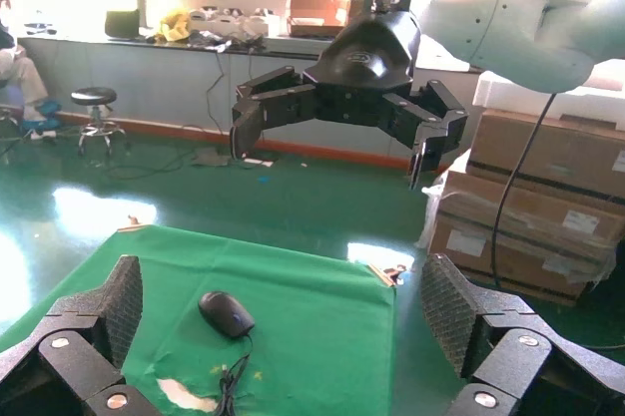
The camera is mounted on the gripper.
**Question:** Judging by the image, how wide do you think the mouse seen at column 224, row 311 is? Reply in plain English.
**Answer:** It measures about 57 mm.

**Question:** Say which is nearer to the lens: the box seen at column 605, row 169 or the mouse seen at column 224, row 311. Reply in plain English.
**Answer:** The mouse is nearer.

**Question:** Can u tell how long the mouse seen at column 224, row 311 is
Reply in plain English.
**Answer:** Best guess, 97 mm.

